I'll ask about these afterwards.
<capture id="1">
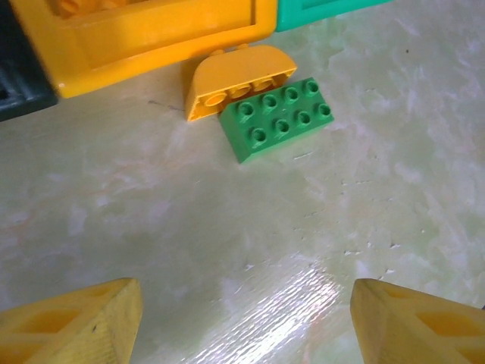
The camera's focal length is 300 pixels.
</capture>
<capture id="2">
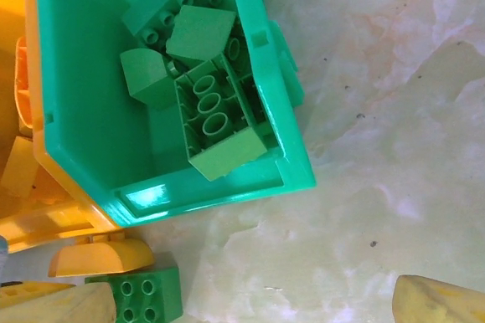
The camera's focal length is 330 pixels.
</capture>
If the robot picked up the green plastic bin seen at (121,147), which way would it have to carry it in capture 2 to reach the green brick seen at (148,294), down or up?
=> down
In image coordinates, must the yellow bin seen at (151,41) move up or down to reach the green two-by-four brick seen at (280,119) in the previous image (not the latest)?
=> down
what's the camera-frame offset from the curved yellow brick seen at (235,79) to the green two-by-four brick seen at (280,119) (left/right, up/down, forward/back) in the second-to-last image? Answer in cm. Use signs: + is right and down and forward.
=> 2.5, 1.8, 1.4
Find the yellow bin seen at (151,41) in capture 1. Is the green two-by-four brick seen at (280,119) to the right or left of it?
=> right
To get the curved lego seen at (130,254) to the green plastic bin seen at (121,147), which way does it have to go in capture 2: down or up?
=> up
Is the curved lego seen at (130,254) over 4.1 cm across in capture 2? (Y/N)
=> N
